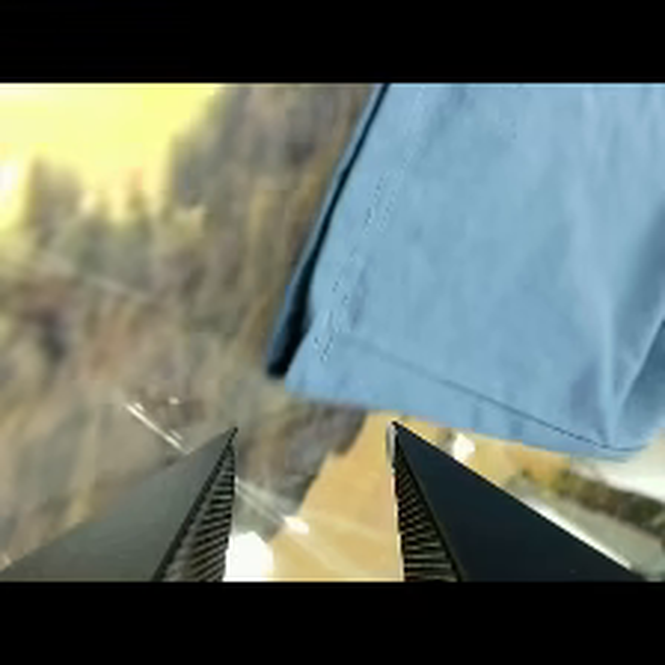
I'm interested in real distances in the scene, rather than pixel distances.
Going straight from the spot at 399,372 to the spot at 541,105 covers 115 millimeters.
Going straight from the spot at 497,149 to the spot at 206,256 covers 118 millimeters.
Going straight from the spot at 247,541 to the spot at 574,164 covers 196 millimeters.
